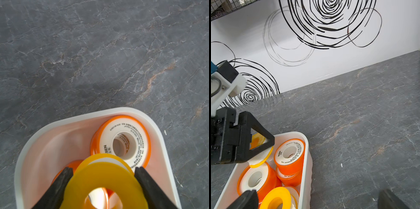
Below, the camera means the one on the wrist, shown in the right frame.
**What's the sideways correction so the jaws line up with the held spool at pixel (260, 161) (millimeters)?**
Left 104 mm.

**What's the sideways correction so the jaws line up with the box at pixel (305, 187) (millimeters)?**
Left 21 mm.

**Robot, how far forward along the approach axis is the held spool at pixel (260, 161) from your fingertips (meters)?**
Approx. 0.134 m.

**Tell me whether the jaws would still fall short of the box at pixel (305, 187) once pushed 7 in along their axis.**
No.

